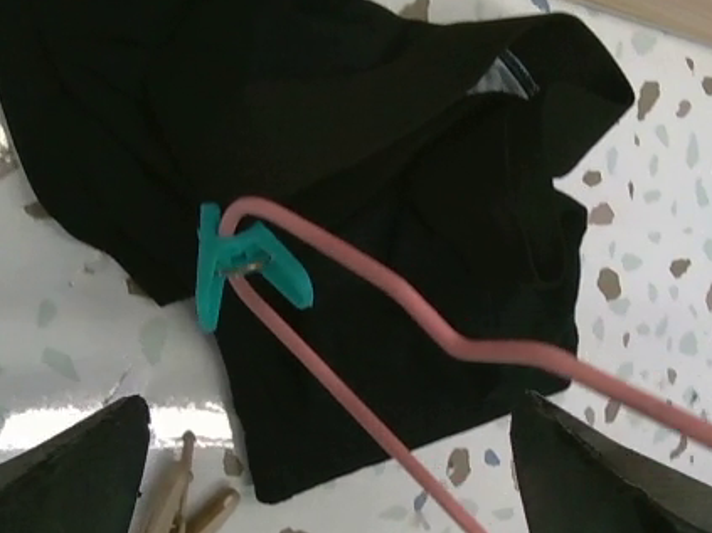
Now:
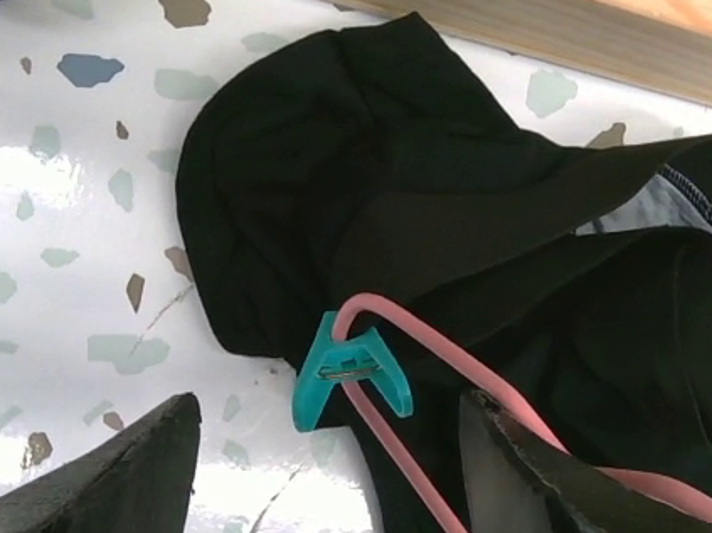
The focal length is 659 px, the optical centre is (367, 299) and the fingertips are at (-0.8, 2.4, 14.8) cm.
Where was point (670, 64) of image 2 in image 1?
out of view
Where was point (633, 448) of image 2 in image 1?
[466, 302]
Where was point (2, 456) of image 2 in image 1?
out of view
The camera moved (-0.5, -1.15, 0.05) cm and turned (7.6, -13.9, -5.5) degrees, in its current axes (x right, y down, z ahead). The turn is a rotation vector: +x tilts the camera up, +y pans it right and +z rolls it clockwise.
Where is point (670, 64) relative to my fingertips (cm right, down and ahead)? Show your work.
Match in image 1: out of view, so can't triangulate
Estimated depth ≈ 25.0 cm
Right of the camera = (x − centre x) × depth / focal length = (670 − 367) × 25.0 / 659 = 11.5 cm
Down from the camera = (y − centre y) × depth / focal length = (64 − 299) × 25.0 / 659 = -8.9 cm
From the fingertips = (right, down, depth) − fingertips = (11.5, -8.9, 25.0) − (-0.8, 2.4, 14.8) = (12.3, -11.3, 10.2) cm
If I closed now, would that point be between the fingertips? no
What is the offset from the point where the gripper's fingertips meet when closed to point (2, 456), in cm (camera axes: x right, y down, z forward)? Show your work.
Match in image 1: out of view, so can't triangulate
Estimated depth ≈ 21.1 cm
Right of the camera = (x − centre x) × depth / focal length = (2 − 367) × 21.1 / 659 = -11.7 cm
Down from the camera = (y − centre y) × depth / focal length = (456 − 299) × 21.1 / 659 = 5.0 cm
From the fingertips = (right, down, depth) − fingertips = (-11.7, 5.0, 21.1) − (-0.8, 2.4, 14.8) = (-10.9, 2.6, 6.3) cm
If I closed now, would that point be between the fingertips? no
